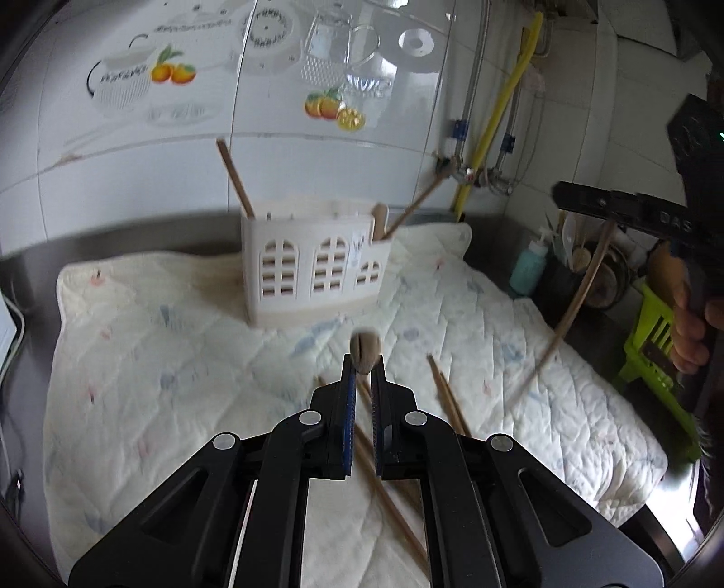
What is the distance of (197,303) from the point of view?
1.109 feet

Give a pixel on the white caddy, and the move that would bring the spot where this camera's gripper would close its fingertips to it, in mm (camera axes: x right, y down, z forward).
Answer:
(311, 267), offset (-61, -63, 185)

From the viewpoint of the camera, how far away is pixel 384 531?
0.159 meters

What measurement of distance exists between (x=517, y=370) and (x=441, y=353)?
118 millimetres

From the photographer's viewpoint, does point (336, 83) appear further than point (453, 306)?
No

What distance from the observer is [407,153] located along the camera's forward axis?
1.457 feet

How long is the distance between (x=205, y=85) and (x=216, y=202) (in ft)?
0.568

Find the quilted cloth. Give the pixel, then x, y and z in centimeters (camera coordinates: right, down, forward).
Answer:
(182, 361), at (-20.3, 7.6, 25.5)

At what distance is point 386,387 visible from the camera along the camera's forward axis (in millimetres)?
96

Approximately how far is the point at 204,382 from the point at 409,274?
1.285 feet

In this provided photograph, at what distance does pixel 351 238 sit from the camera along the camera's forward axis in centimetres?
32.0

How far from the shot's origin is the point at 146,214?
0.292m

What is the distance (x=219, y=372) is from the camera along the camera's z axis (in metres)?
0.258

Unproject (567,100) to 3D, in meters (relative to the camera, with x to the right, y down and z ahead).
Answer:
(0.484, -0.460, 0.410)

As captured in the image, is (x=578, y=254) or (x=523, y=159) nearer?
(x=578, y=254)

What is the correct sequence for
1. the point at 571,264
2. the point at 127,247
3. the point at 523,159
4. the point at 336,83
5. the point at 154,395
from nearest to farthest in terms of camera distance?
1. the point at 154,395
2. the point at 127,247
3. the point at 336,83
4. the point at 571,264
5. the point at 523,159

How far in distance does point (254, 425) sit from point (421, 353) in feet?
0.714

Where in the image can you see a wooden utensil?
(363, 348)

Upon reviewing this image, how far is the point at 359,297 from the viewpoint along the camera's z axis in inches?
15.10

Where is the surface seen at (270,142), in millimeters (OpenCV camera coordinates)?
(-131, -209, 333)
